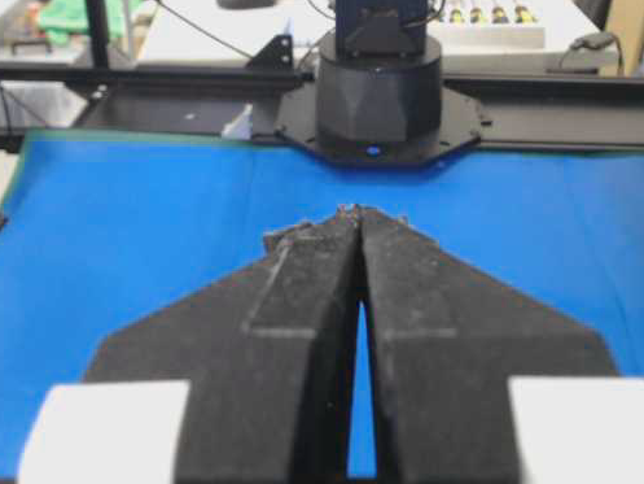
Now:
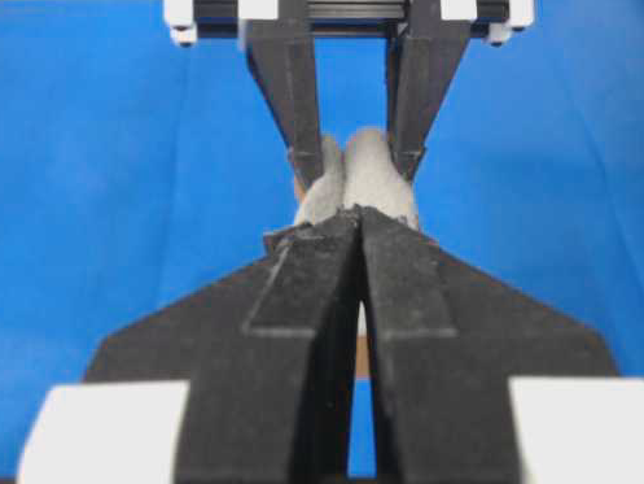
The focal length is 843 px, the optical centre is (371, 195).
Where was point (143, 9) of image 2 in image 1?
[209, 153]
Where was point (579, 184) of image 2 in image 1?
[599, 324]
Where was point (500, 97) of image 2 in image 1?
[527, 245]
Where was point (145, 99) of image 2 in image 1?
[206, 230]
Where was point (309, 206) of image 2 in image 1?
hidden
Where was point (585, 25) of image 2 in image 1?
[606, 187]
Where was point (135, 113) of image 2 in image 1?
[197, 241]
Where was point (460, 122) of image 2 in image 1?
[490, 264]
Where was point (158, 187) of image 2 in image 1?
hidden
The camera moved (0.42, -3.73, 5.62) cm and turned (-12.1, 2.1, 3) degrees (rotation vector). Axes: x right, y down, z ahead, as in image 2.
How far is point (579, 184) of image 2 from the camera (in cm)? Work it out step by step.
In image 1: (599, 324)
Lens distortion: small
Without the rotation = (599, 324) rotated by (12.1, -2.1, -3) degrees = (566, 134)
Shift in y = 134 - 184 = -50 px
Pixels from centre = 134 - 195 = -61 px
Depth = (focal length · move down - pixels from centre · move ahead) / shift = (843 · (-3.73) - (-61) · 5.62) / (-50) = (-3144.39 - (-342.82)) / (-50) = -2801.57 / (-50) = 56.0 cm
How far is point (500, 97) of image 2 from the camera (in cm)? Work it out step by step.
In image 1: (527, 245)
Lens distortion: small
Without the rotation = (527, 245) rotated by (12.1, -2.1, -3) degrees = (494, 59)
Shift in y = 59 - 97 = -38 px
Pixels from centre = 59 - 195 = -136 px
Depth = (focal length · move down - pixels from centre · move ahead) / shift = (843 · (-3.73) - (-136) · 5.62) / (-38) = (-3144.39 - (-764.32)) / (-38) = -2380.07 / (-38) = 62.6 cm
